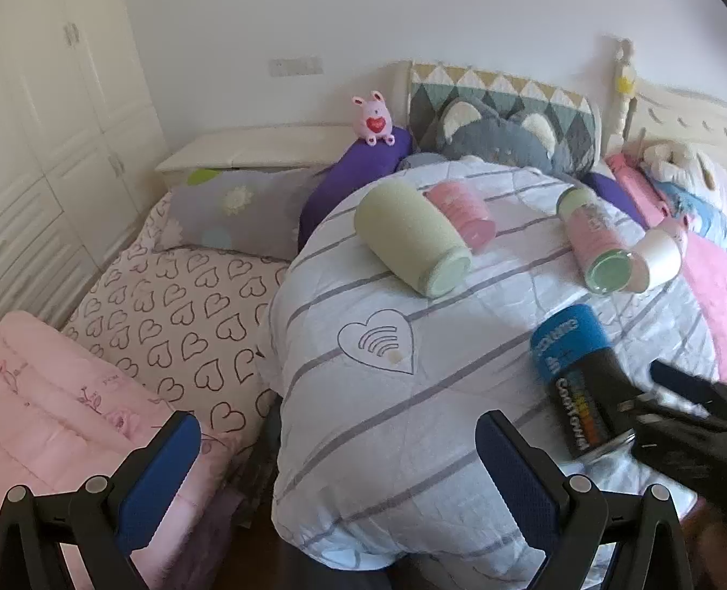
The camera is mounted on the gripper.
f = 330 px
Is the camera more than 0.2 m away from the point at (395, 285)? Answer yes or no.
Yes

